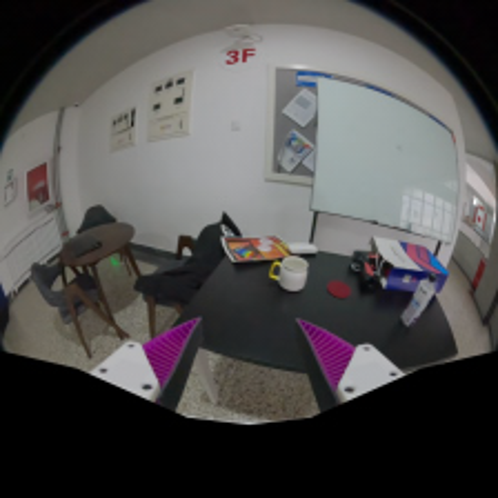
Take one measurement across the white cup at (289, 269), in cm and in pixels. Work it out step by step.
Actual span ~ 11.1 cm
Endpoints: (289, 256), (289, 290)
Apparent span = 290 - 256 = 34 px
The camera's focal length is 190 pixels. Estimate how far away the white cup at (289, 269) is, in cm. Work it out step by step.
Depth = focal length * actual span / apparent span = 190 * 11.1 / 34 = 62.0 cm
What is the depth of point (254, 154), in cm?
144.9
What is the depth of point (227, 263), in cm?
74.9
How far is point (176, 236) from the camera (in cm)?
203.4
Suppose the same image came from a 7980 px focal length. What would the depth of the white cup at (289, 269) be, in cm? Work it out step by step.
Depth = focal length * actual span / apparent span = 7980 * 11.1 / 34 = 2605.2 cm
